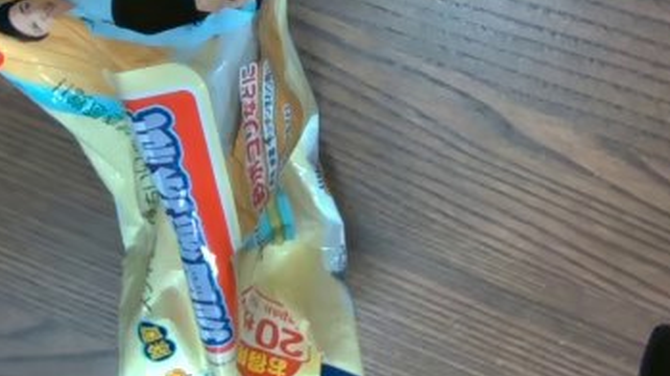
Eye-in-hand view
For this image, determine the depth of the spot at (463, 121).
25.1 cm
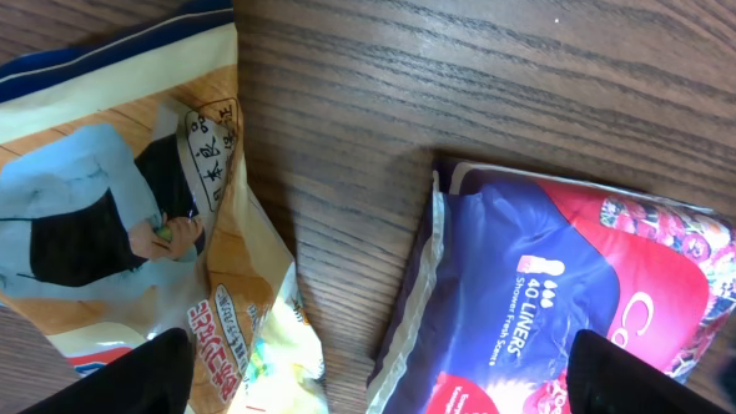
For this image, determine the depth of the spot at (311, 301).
19.7 cm
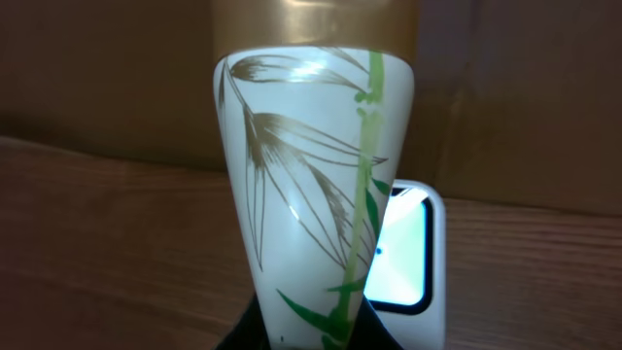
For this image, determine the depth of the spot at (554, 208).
29.5 cm
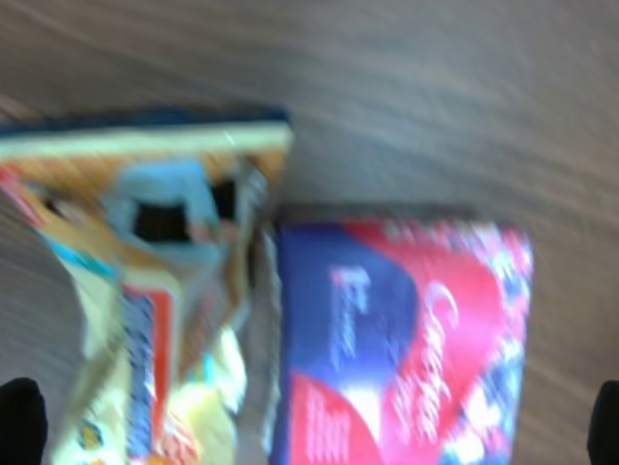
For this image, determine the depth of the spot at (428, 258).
23.8 cm
